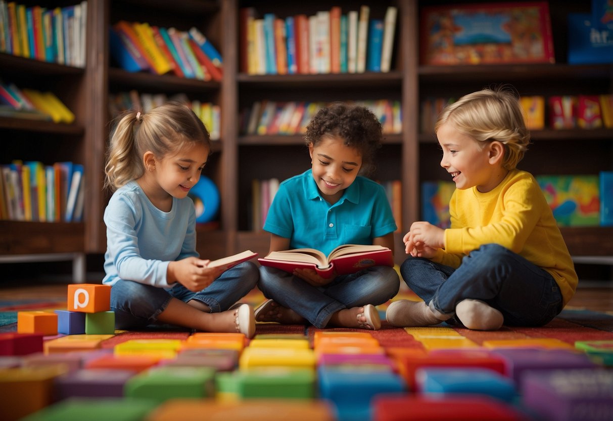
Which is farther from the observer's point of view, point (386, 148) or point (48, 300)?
point (386, 148)

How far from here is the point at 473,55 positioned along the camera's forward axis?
262cm

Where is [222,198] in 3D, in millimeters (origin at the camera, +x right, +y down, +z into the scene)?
(-378, -56, 2646)

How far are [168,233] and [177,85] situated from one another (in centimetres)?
139

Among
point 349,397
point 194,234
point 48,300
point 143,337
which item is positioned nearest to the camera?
point 349,397

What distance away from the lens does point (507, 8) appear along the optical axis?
262 cm

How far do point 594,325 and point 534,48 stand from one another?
158 cm

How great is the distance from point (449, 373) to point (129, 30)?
2351 millimetres

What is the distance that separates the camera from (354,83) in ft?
8.80

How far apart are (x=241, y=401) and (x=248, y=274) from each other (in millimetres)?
749

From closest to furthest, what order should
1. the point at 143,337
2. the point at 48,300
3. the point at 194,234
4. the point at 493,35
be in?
the point at 143,337 → the point at 194,234 → the point at 48,300 → the point at 493,35

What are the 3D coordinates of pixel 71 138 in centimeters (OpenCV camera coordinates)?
(-104, -31, 259)

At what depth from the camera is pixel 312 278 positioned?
4.52ft

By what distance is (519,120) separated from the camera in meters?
1.38

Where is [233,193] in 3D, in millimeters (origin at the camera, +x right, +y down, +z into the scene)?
(-328, -76, 2631)

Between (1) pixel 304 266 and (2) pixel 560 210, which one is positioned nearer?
(1) pixel 304 266

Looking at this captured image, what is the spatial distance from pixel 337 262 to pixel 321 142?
0.34 metres

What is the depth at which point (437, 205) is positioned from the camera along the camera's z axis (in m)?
2.66

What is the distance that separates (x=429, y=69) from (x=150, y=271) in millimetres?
1764

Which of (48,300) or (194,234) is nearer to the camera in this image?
(194,234)

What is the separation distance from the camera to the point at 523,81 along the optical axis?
8.96 ft

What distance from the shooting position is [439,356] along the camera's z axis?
0.79m

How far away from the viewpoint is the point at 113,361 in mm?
781
